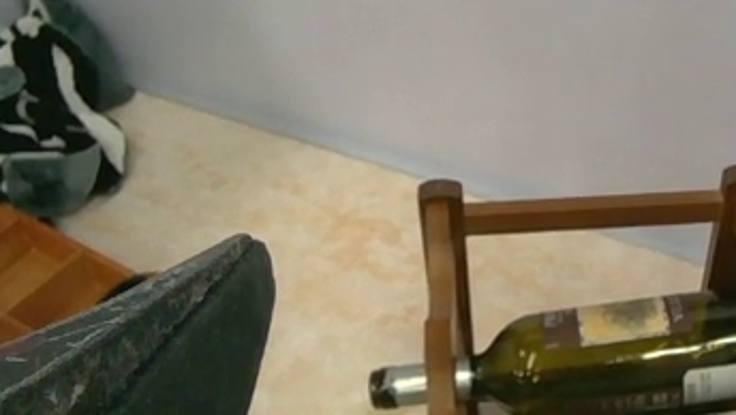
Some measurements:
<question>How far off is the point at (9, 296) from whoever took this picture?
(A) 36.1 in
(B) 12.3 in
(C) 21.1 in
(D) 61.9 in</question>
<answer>(A) 36.1 in</answer>
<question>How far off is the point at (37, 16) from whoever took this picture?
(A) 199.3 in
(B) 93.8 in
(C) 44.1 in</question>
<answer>(C) 44.1 in</answer>
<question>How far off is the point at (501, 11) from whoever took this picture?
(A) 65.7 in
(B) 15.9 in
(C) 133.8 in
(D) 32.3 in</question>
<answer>(D) 32.3 in</answer>
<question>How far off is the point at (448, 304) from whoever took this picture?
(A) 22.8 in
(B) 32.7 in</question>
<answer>(A) 22.8 in</answer>
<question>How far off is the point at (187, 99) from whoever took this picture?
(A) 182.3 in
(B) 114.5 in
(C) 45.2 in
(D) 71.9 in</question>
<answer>(C) 45.2 in</answer>
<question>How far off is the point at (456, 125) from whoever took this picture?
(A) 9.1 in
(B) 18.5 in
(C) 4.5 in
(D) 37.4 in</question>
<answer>(D) 37.4 in</answer>
